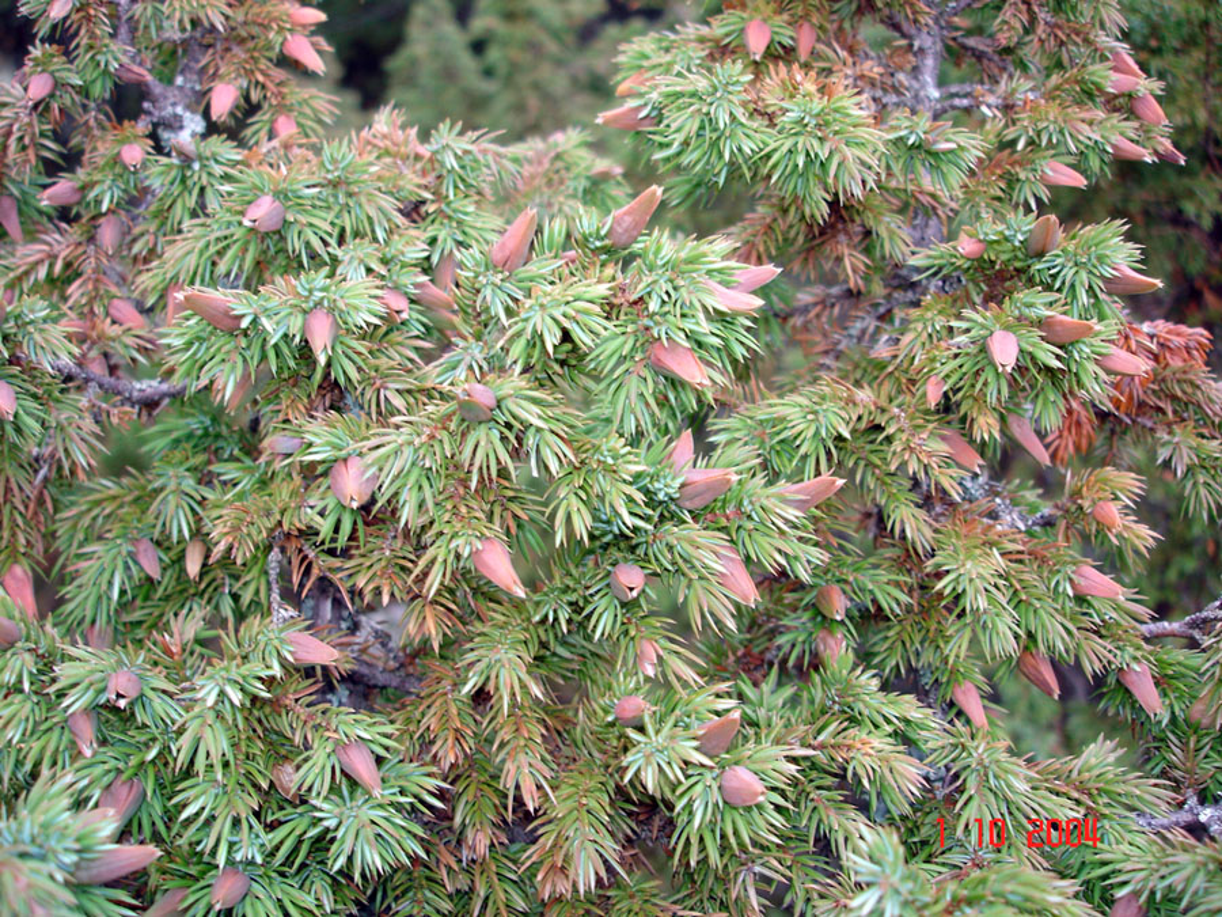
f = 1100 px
the immature cone at pixel (114, 864) z distance from camera: 13.4 cm
the point at (1021, 567) z distance from camera: 16.9 cm
the point at (572, 781) z distance from camera: 15.8 cm
the point at (860, 265) z distance from camera: 18.9 cm
the point at (621, 621) z distance from camera: 15.6 cm
